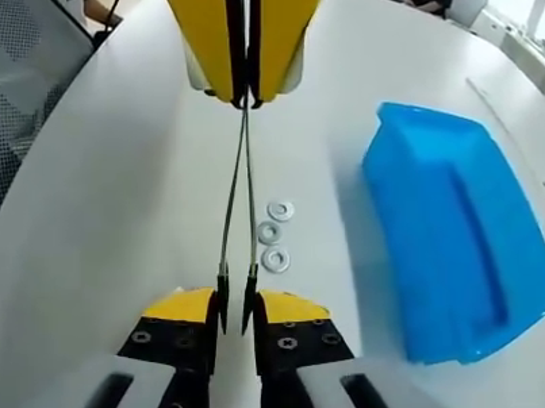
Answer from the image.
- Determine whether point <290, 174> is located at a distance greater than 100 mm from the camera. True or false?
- True.
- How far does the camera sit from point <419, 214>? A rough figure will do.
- Around 143 mm.
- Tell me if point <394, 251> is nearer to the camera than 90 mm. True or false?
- False.
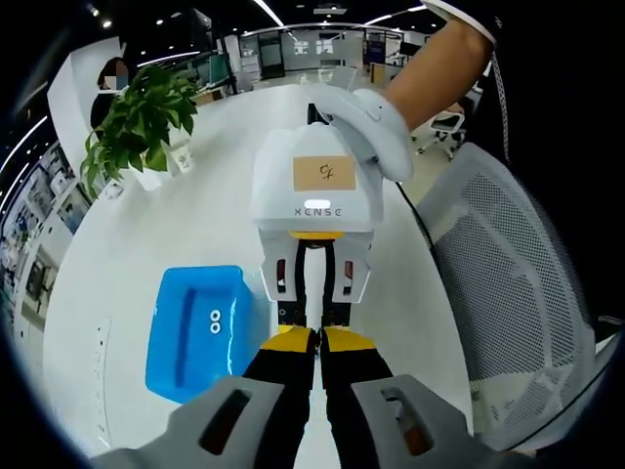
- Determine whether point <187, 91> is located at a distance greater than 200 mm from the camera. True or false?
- True.
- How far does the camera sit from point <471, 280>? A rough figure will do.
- Around 238 mm.
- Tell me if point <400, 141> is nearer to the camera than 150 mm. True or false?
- True.
